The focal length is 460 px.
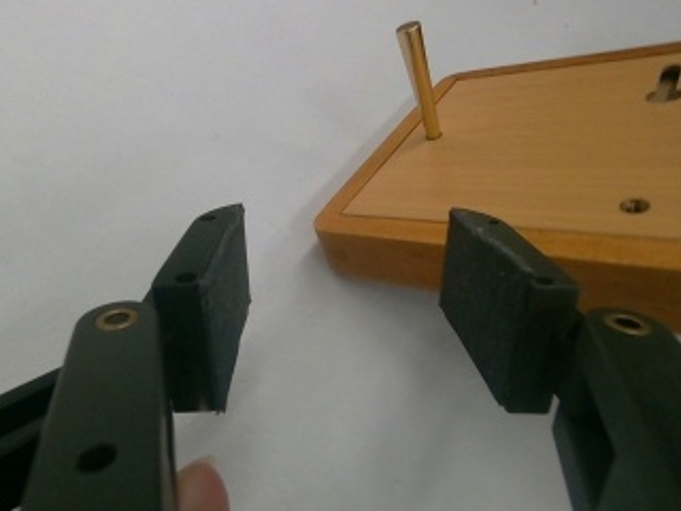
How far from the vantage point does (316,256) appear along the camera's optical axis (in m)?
0.162

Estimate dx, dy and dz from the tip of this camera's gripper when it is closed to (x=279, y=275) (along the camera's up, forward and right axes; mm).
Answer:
(-11, 47, -19)

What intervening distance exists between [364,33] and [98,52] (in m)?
0.130

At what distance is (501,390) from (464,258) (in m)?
0.028

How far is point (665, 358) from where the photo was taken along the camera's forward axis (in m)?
0.067

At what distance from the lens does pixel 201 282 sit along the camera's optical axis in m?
0.077

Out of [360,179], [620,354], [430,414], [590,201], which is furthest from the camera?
[360,179]

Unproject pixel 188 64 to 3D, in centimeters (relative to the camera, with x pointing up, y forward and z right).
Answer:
(8.3, 19.6, -6.6)

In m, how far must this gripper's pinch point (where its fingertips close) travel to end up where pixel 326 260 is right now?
0.055

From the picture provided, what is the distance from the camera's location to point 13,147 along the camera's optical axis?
0.152 m

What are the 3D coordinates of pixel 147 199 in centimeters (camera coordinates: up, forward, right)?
(2.0, 15.6, -6.7)

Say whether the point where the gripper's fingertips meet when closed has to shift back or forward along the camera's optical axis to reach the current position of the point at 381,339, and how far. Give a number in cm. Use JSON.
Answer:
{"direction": "forward", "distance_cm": 4.5}

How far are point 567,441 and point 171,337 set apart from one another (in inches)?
2.64

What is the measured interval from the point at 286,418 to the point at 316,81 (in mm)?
150

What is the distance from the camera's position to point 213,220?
101 millimetres

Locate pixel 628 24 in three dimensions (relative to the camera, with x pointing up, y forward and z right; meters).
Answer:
(0.158, 0.325, 0.197)

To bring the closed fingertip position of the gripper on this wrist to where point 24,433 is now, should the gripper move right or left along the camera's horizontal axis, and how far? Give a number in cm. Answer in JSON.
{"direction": "left", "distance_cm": 4.5}

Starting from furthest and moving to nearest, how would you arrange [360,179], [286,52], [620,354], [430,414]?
[286,52], [360,179], [430,414], [620,354]

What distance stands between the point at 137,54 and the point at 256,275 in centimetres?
11.7

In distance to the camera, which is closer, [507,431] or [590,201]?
[590,201]

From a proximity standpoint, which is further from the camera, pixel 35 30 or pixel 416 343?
pixel 35 30

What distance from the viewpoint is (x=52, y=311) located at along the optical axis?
0.128 metres

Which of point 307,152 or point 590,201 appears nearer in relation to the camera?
point 590,201

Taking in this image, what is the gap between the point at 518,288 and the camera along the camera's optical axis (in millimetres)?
81

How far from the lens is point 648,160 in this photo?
5.08 inches

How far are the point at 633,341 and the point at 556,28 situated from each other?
0.950ft

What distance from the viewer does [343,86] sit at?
215 millimetres
